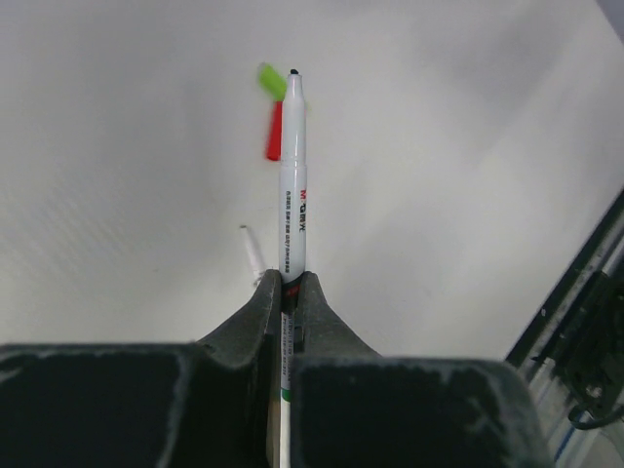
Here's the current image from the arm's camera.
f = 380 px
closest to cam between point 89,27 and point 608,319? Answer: Point 89,27
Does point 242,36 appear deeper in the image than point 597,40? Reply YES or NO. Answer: NO
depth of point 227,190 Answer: Approx. 25.8 cm
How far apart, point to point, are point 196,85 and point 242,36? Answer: Approx. 5.3 cm
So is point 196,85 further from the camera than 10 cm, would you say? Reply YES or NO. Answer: YES
